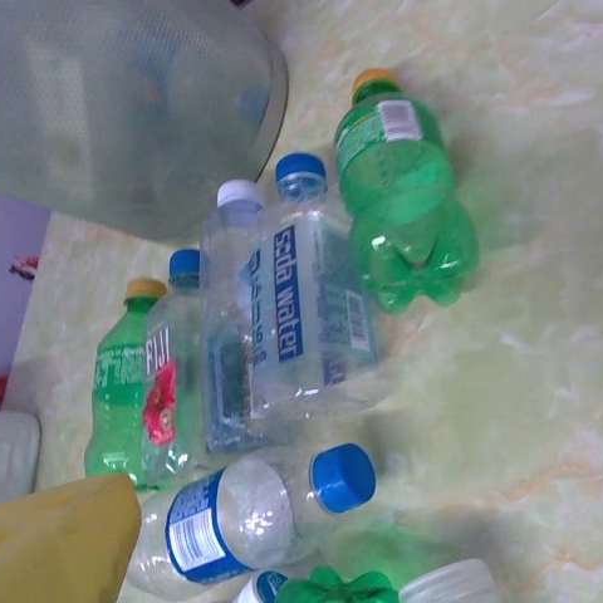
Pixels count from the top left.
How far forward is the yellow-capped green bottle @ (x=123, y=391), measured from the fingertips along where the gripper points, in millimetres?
210
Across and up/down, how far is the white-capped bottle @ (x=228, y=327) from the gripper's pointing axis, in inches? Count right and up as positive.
[-3.4, -2.4]
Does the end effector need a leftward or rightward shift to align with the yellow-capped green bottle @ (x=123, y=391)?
left
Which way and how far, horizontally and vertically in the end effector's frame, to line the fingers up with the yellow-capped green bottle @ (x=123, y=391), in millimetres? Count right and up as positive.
[-173, -124]
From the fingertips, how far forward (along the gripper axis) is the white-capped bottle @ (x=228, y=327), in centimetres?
18.6
